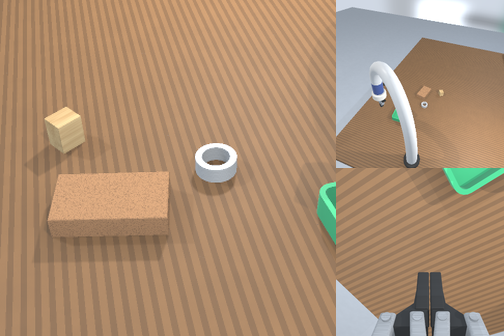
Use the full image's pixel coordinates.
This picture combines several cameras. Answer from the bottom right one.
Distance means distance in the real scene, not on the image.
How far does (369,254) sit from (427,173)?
156 mm

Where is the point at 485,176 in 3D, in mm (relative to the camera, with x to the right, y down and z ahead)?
(76, -88, 179)

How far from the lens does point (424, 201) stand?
0.714 feet

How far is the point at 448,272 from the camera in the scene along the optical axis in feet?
0.908

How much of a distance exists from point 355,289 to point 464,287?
20.9 centimetres

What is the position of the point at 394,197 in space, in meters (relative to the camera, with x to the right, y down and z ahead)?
(-0.035, -0.075, 0.217)

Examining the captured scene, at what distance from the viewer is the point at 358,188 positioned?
0.700ft

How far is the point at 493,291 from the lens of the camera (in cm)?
29.4

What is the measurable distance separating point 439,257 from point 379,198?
12.9 cm

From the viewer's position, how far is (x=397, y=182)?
0.678 feet

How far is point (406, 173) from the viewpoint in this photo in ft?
0.660

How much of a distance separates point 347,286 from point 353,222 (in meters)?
0.133

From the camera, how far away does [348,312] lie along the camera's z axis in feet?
4.709

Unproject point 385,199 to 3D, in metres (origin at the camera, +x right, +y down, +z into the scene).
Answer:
(-0.047, -0.073, 0.218)

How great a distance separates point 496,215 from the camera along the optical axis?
22.3 cm

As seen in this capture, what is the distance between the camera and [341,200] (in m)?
0.222
